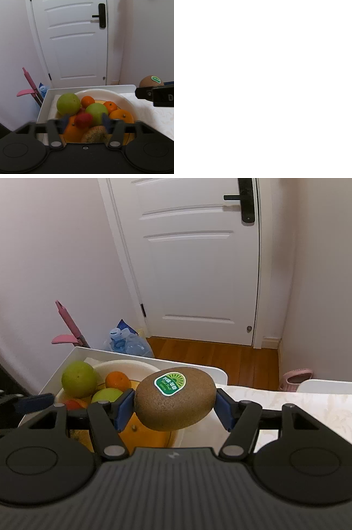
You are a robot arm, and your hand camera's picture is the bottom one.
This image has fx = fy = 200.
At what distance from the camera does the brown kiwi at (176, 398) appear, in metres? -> approximately 0.117 metres
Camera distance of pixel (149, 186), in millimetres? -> approximately 749 millimetres
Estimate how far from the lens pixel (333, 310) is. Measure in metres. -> approximately 0.425 metres
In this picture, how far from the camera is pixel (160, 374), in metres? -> approximately 0.133 metres
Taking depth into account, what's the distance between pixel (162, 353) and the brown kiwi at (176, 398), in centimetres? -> approximately 131.0 centimetres
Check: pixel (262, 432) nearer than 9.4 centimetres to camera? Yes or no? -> no
